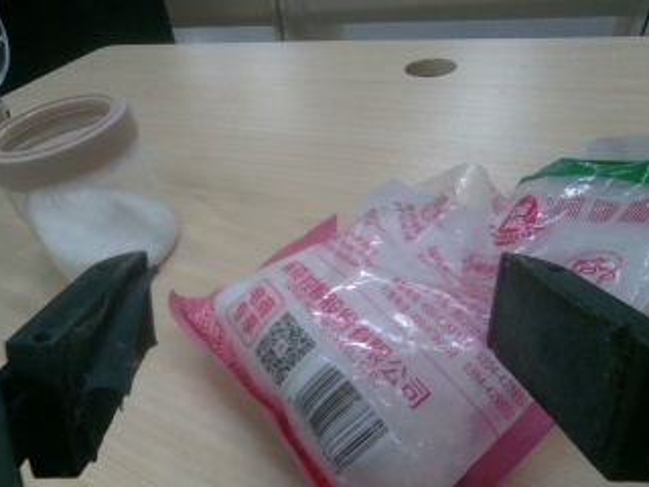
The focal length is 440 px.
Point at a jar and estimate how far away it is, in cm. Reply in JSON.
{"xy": [63, 159], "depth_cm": 20.9}
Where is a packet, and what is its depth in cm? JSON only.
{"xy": [347, 331], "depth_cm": 15.2}
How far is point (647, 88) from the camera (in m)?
0.340
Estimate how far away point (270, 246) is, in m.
0.272
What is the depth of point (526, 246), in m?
0.188
